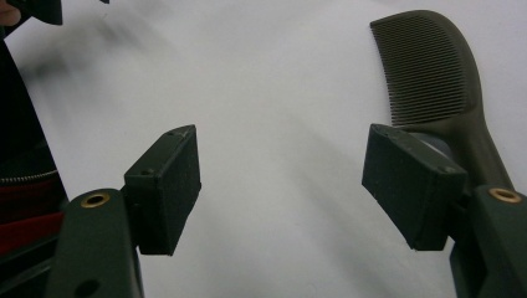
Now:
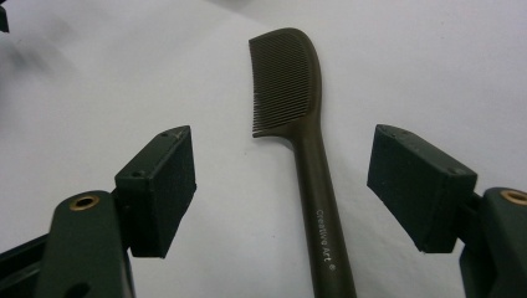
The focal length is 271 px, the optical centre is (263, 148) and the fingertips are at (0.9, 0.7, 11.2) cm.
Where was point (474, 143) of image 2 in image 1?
out of view
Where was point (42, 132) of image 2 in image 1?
[139, 108]
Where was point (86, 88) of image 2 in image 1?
[182, 66]
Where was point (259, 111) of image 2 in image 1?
[398, 102]
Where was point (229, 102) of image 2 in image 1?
[355, 90]
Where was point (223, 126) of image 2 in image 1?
[350, 116]
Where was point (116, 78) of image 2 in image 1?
[214, 57]
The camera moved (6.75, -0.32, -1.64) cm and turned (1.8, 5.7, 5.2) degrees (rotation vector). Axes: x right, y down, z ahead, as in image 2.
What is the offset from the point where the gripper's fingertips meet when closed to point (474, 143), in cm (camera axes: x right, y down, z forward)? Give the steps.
Match in image 1: out of view, so can't triangulate
Depth ≈ 14.9 cm
Right of the camera = (x - centre x) · depth / focal length = (474 - 263) · 14.9 / 271 = 11.6 cm
Down from the camera = (y - centre y) · depth / focal length = (143 - 148) · 14.9 / 271 = -0.3 cm
Offset = (right, down, depth) - fingertips = (11.6, -0.3, 14.9) - (0.9, 0.7, 11.2) = (10.7, -1.0, 3.7) cm
Would closing now pinch that exact spot? no
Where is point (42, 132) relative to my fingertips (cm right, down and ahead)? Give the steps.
Match in image 1: (139, 108)
Lens distortion: small
With the camera's turn undone = (139, 108) rotated by (-1.8, -5.7, -5.2) degrees = (102, 128)
Shift in x = 102 - 42 = 60 px
Pixels from centre = 102 - 263 = -161 px
Depth = (focal length · move right - pixels from centre · move ahead) / shift = (271 · 6.75 - (-161) · (-1.64)) / 60 = (1829.25 - 264.04) / 60 = 1565.21 / 60 = 26.1 cm
Right of the camera = (x - centre x) · depth / focal length = (42 - 263) · 26.1 / 271 = -21.3 cm
Down from the camera = (y - centre y) · depth / focal length = (132 - 148) · 26.1 / 271 = -1.5 cm
Offset = (right, down, depth) - fingertips = (-21.3, -1.5, 26.1) - (0.9, 0.7, 11.2) = (-22.2, -2.2, 14.9) cm
Would closing now pinch that exact spot? no
